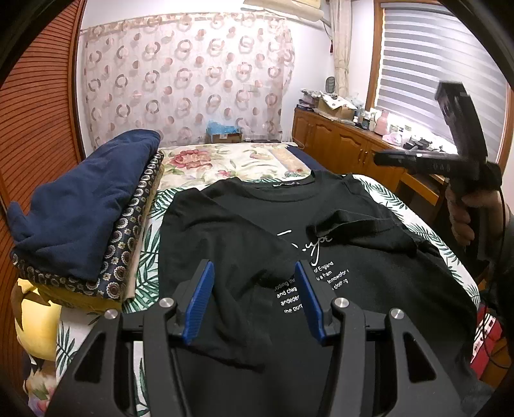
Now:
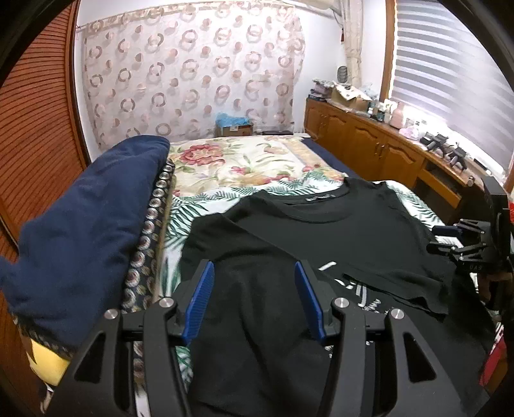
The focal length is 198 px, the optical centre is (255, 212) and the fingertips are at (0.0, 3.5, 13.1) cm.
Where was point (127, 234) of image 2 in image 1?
[122, 191]
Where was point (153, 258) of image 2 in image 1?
[136, 224]
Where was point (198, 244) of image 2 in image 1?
[177, 211]
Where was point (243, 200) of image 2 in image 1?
[217, 183]
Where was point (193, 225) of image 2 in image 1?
[174, 197]
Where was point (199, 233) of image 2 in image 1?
[178, 203]
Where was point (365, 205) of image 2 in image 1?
[328, 191]
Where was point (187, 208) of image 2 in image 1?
[172, 190]
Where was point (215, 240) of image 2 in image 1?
[191, 209]
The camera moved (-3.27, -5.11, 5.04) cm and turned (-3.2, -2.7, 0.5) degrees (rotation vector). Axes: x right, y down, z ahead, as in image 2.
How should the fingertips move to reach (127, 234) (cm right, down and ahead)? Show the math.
In image 1: (122, 191)
Lens distortion: too large to triangulate
Depth ≈ 13.7 cm
Right of the camera ≈ -10.6 cm
Down from the camera ≈ 1.8 cm
Offset = (right, down, depth) - fingertips = (-10.6, 1.8, 13.7) - (0.0, 3.5, 13.1) = (-10.6, -1.7, 0.6) cm
If I closed now, would that point be between the fingertips? no
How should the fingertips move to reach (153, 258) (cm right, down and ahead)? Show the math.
In image 1: (136, 224)
Lens distortion: too large to triangulate
Depth ≈ 16.0 cm
Right of the camera ≈ -9.3 cm
Down from the camera ≈ 4.1 cm
Offset = (right, down, depth) - fingertips = (-9.3, 4.1, 16.0) - (0.0, 3.5, 13.1) = (-9.3, 0.6, 2.9) cm
If I closed now, would that point be between the fingertips? no
